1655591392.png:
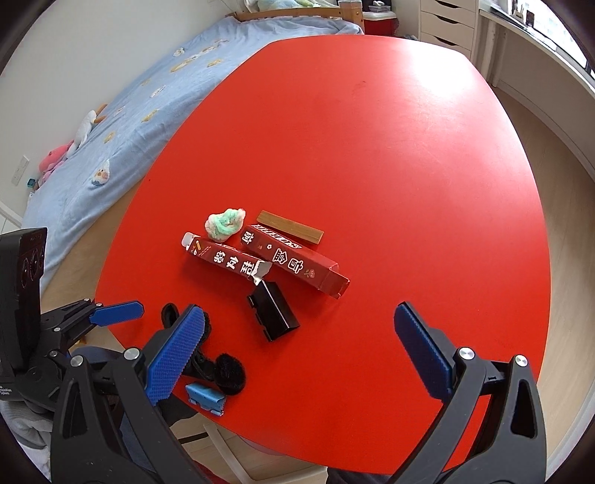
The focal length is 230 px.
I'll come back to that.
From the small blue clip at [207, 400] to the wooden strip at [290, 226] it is 158 mm.
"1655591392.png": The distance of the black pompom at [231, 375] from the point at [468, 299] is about 185 mm.
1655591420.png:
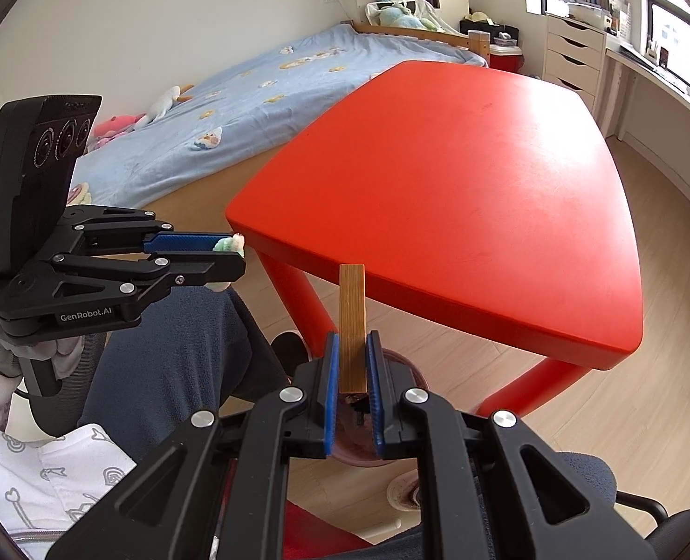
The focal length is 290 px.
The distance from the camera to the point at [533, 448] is 53 mm.
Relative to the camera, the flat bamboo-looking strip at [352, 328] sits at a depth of 129 mm.
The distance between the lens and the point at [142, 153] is 836 mm.
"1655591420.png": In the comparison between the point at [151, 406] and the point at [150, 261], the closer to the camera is the point at [150, 261].
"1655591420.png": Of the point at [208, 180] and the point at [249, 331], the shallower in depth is the point at [249, 331].
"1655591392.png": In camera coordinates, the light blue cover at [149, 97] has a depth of 689 mm.
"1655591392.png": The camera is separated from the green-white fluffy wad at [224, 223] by 193 mm.
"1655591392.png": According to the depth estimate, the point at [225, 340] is 165 mm from the camera.
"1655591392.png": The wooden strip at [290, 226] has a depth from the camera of 189 mm.
